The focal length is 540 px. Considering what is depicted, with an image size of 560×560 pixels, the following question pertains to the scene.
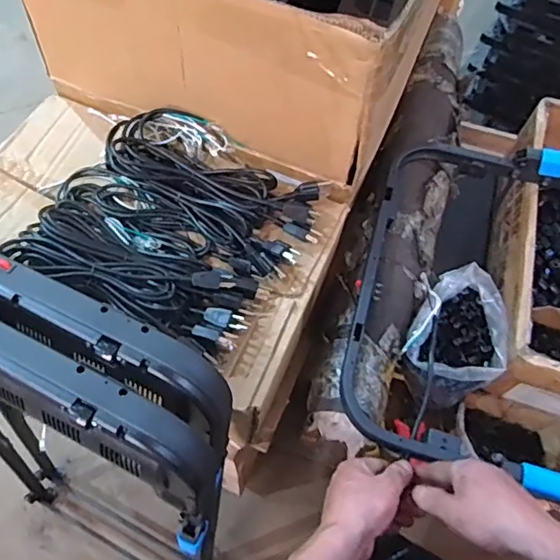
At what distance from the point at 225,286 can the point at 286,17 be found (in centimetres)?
33.0

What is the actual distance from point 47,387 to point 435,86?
84.5 centimetres

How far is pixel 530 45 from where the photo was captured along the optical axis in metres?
1.699

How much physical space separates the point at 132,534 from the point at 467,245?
1.086 meters

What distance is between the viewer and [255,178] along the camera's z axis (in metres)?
0.766

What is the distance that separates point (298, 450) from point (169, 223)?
0.903 metres

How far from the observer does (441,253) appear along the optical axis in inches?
44.85

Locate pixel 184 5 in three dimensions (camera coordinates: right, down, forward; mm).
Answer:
(-114, -329, 619)

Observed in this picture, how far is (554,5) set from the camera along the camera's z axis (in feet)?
5.128

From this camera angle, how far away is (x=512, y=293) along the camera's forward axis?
86.0 cm

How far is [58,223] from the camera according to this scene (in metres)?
0.694

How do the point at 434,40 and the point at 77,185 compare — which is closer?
the point at 77,185

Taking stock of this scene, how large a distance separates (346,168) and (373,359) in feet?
0.865

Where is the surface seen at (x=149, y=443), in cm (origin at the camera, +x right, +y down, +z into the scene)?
(-12.3, 15.2, 50.8)

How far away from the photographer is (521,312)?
80.4 centimetres

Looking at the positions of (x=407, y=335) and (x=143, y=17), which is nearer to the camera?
(x=143, y=17)

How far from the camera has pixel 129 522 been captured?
1.407 m

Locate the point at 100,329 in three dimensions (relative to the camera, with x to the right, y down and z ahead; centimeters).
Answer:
(-18.6, 5.1, 55.1)

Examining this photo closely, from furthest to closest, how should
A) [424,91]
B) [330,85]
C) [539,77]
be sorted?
[539,77] > [424,91] > [330,85]

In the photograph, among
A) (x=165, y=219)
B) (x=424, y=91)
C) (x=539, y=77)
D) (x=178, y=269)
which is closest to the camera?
(x=178, y=269)

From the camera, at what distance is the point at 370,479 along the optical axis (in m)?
0.616

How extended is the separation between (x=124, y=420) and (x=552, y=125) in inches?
38.11

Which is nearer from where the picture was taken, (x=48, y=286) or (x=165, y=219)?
(x=48, y=286)
